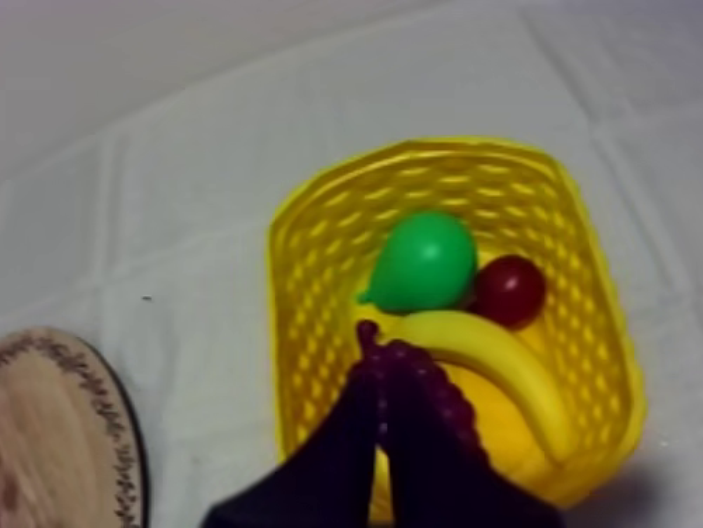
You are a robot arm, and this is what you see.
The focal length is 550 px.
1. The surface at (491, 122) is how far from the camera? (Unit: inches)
18.1in
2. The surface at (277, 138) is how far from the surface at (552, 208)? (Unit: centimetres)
28.6cm
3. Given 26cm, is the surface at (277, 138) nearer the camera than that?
No
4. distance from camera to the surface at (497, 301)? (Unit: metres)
0.340m
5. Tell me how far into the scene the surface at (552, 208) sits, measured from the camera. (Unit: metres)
0.320m
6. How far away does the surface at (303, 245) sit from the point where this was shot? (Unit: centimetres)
33.7cm
